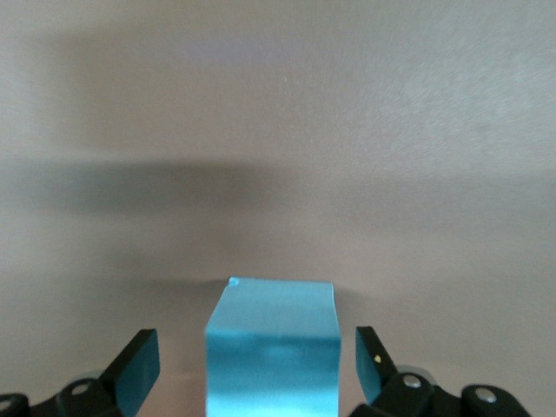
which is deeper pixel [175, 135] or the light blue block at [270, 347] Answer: pixel [175, 135]
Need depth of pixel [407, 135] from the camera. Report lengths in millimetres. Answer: 179 millimetres
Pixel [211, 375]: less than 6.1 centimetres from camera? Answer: no
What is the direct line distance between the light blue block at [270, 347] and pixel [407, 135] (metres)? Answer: 0.127 metres
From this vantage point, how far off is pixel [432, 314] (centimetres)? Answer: 19.7 centimetres
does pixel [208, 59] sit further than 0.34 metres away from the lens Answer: no
